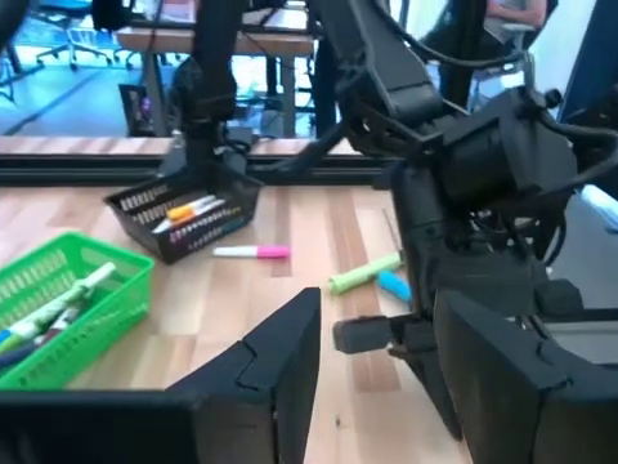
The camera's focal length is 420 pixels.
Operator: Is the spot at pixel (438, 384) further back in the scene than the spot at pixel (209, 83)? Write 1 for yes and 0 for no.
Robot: 0
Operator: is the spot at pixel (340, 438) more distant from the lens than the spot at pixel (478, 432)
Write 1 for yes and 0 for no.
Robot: 1
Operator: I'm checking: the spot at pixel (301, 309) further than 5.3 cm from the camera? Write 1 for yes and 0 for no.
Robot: 1
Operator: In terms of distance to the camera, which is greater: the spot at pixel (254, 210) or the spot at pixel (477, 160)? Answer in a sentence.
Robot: For the spot at pixel (254, 210) versus the spot at pixel (477, 160), the deeper object is the spot at pixel (254, 210).
